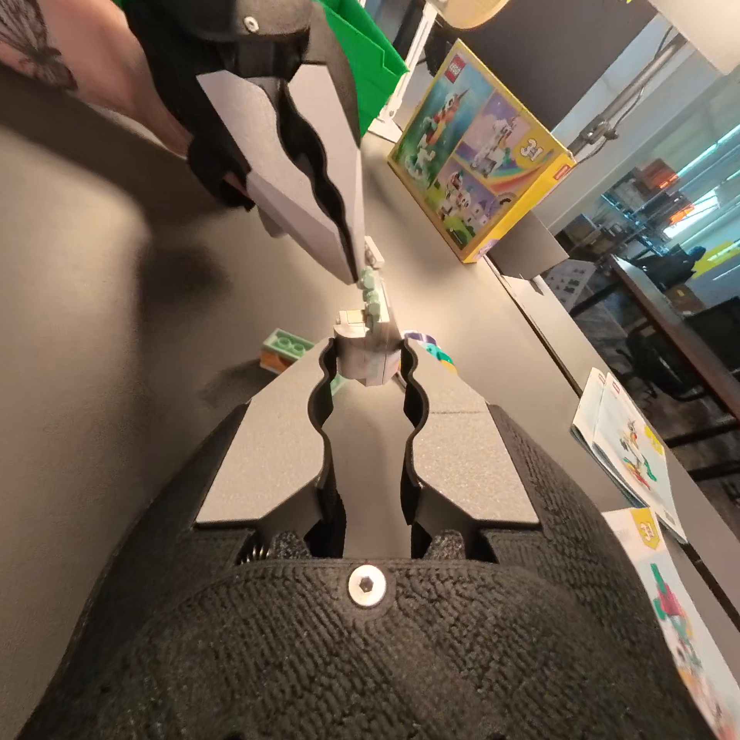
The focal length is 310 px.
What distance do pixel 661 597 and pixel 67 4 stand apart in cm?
52.6

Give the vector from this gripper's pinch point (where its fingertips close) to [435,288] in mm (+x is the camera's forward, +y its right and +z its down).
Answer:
(171, 69, -72)

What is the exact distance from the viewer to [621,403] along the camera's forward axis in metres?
0.408

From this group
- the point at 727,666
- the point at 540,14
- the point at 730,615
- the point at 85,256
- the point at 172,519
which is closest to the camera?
the point at 172,519

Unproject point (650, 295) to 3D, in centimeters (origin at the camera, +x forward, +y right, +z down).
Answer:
(184.7, 166.6, -44.6)

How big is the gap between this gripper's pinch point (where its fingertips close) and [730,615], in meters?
0.448

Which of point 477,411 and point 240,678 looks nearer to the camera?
point 240,678

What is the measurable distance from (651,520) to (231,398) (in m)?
0.383

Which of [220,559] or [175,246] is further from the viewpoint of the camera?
[175,246]

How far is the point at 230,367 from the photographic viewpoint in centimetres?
16.2

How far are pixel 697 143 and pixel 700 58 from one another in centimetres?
111.3

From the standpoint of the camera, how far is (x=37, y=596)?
0.304 ft

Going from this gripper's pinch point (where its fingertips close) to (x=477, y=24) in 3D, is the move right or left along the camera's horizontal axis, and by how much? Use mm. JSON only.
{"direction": "right", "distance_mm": 126}

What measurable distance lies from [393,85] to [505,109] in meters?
0.120

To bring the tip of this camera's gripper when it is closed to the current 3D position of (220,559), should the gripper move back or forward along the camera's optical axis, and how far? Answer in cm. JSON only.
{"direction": "back", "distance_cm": 9.6}

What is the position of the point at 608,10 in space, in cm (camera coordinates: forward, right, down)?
(137.2, 105.4, -158.8)

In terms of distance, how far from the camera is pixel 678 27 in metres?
0.460

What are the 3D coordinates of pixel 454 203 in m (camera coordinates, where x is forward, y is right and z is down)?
(0.385, 0.105, -0.206)

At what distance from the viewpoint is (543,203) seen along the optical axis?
180.52 inches

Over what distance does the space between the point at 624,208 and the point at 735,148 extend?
3.915 ft

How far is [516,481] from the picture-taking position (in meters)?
0.071

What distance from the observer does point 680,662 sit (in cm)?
21.6

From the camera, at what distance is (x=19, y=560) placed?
94mm

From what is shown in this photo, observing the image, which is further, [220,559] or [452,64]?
[452,64]

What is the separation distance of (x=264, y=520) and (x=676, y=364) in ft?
9.936

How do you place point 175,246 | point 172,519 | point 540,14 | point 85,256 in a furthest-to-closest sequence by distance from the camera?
1. point 540,14
2. point 175,246
3. point 85,256
4. point 172,519

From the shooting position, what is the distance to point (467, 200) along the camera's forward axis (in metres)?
0.373
